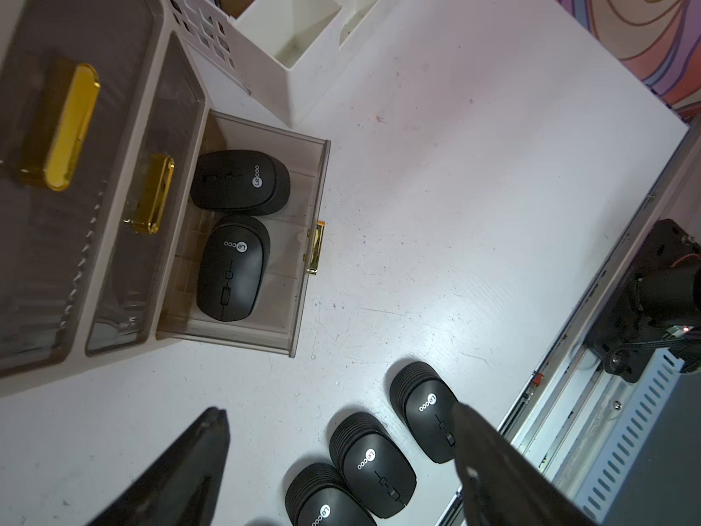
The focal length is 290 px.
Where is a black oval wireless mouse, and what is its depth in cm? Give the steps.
Position in the image: (372, 464)
Edges: (347, 483), (397, 446)
Apparent size = sqrt((397 - 347)**2 + (483 - 446)**2) = 62 px
Actual size ~ 5.8 cm
Distance from the camera = focal length * actual size / apparent size = 290 * 5.8 / 62 = 27.1 cm
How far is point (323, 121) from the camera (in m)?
0.352
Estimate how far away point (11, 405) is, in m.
0.277
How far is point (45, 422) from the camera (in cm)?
27.9
